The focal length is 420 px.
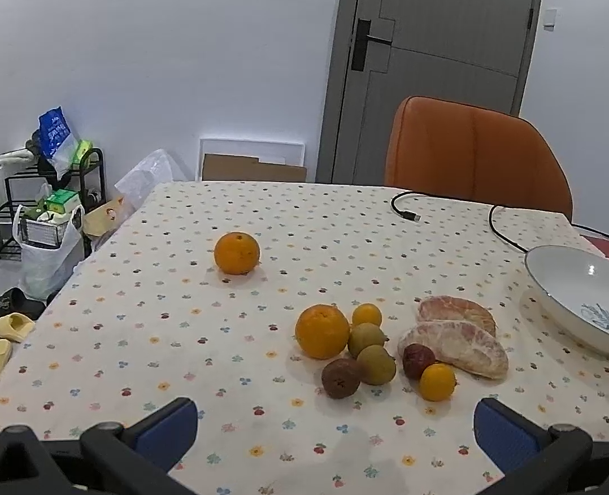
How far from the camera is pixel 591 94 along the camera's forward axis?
1.194 meters

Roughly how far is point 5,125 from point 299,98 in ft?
4.845

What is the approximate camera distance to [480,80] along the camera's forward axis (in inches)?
65.70

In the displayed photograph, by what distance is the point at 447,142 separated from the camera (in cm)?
76.8

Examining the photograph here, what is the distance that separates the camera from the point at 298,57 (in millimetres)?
1643

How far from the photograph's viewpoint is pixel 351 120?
5.755ft

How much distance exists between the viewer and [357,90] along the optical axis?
1.700 m

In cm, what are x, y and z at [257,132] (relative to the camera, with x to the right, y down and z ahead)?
(-20.5, -50.1, 177.6)

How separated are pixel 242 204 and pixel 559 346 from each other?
1.365ft

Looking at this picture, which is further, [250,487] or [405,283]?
[405,283]

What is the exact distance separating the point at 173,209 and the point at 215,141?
4.354ft

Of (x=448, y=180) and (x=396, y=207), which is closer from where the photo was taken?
(x=396, y=207)

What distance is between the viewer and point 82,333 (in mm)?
291

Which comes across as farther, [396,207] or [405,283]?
[396,207]

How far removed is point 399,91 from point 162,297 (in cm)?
162.1

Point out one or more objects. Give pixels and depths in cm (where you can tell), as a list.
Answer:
- white plate (557,292)
- lone orange (236,252): 37.8 cm
- black cable (408,215)
- orange chair (478,151): 81.4 cm
- table (230,354): 29.1 cm

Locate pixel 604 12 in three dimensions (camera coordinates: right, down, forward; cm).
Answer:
(103.6, -90.2, 104.9)

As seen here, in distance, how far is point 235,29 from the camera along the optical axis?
1578 millimetres
